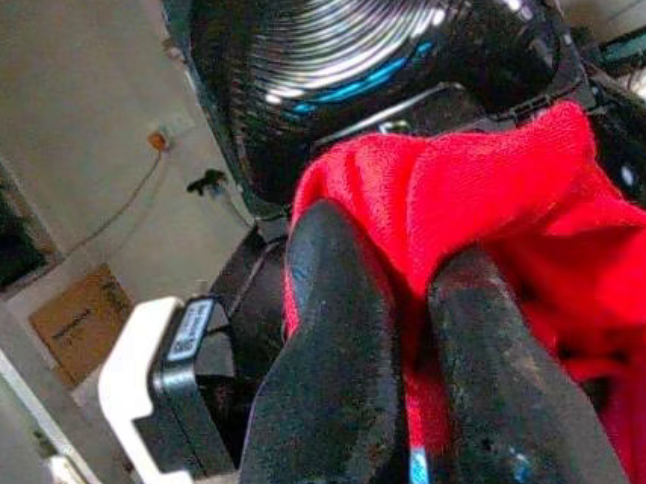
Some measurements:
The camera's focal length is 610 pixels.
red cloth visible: Yes
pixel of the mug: Not visible
